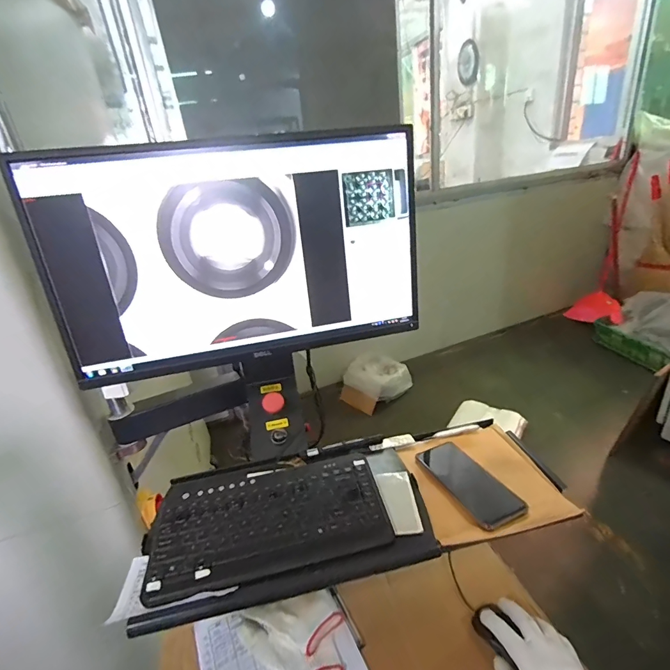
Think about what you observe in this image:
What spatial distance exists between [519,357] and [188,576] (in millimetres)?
2318

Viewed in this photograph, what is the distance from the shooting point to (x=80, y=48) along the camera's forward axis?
1.326 metres

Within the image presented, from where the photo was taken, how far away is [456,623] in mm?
570

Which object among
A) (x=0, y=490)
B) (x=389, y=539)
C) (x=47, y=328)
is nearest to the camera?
(x=389, y=539)

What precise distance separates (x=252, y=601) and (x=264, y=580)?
0.96 inches

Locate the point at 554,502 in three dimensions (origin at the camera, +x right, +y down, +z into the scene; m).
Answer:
(0.308, 0.234, 0.536)

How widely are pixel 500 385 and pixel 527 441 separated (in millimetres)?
342

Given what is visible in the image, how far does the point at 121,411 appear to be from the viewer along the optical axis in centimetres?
73.2

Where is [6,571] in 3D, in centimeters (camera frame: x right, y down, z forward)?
(-75.8, 54.7, 88.2)

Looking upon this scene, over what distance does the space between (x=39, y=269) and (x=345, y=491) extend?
1.726 feet

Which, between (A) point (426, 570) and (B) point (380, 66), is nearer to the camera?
(A) point (426, 570)

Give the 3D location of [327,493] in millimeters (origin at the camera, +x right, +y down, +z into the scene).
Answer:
(-12, 229, 550)

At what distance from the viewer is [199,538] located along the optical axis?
0.512 meters

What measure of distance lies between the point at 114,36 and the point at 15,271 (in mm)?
1347

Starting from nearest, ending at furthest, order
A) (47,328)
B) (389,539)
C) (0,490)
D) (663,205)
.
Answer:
(389,539), (47,328), (0,490), (663,205)

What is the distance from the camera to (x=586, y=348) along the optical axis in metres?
2.323

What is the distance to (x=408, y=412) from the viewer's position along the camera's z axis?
2.158 metres

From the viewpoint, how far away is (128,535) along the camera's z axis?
78.3 centimetres

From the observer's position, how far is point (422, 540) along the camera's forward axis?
1.626 ft

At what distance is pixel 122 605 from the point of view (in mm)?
454

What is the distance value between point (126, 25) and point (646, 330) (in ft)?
8.986

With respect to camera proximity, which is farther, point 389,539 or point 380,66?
point 380,66

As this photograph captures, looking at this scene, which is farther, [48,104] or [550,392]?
[550,392]
